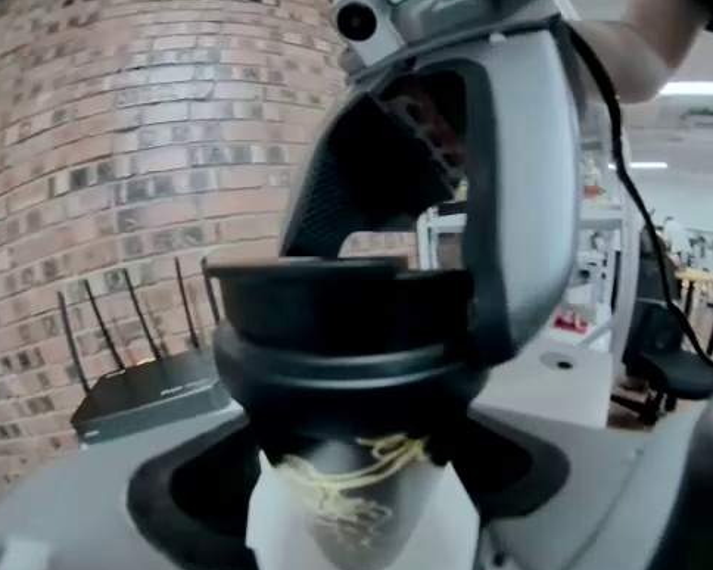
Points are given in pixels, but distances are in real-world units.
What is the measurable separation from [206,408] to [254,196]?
1.485 feet

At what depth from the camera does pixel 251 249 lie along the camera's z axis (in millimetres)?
490

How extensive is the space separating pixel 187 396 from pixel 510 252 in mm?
353

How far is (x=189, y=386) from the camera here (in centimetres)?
24.4

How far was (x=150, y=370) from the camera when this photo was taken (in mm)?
278

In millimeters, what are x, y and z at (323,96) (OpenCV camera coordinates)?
(-89, -554, 539)

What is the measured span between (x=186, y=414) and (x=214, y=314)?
17.5 centimetres

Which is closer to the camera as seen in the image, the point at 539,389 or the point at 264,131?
the point at 539,389

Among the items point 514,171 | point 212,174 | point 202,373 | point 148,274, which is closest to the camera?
point 514,171

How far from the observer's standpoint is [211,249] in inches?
17.25

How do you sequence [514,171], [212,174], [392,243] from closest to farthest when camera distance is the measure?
[514,171]
[212,174]
[392,243]

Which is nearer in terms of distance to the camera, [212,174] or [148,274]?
[148,274]

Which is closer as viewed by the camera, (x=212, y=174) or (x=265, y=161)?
(x=212, y=174)

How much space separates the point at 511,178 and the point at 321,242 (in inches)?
3.77

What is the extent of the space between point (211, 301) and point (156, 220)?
241 mm

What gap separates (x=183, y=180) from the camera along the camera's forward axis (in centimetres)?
38.4

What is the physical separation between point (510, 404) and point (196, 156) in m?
0.723

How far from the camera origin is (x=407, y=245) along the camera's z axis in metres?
0.769

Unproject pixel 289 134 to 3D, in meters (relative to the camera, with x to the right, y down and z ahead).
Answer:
(-0.169, -0.395, 0.505)

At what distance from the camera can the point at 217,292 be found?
1.490 feet

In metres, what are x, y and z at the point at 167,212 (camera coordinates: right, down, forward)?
(-0.403, -0.163, 0.375)

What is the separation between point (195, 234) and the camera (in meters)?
0.415

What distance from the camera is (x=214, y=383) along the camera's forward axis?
0.255m
